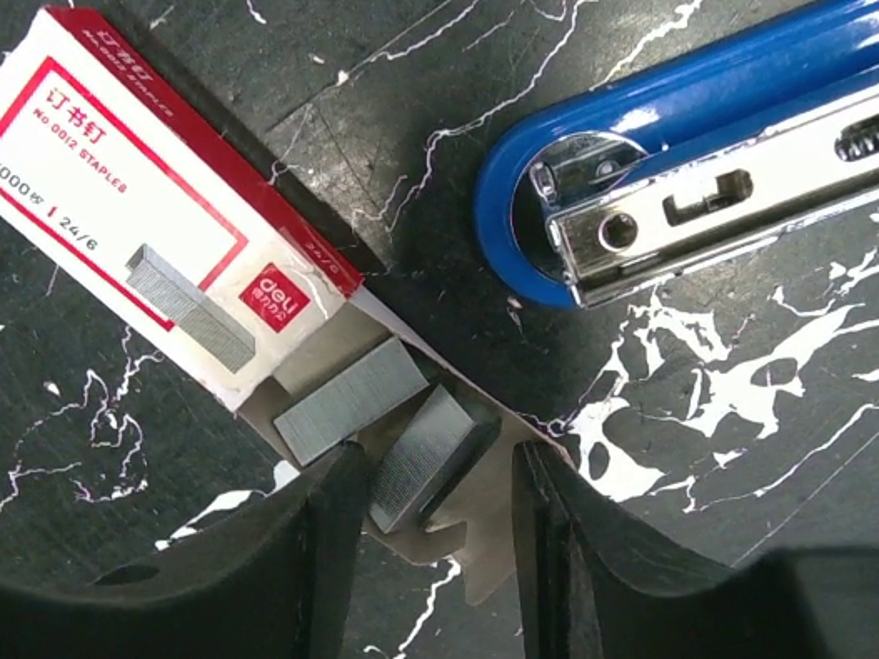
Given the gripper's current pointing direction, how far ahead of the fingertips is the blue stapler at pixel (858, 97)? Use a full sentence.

Depth-wise, along the approach, the blue stapler at pixel (858, 97) lies in front of the fingers by 0.6cm.

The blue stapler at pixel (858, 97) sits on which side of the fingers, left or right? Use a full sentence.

With respect to the fingers, the blue stapler at pixel (858, 97) is located on the right.

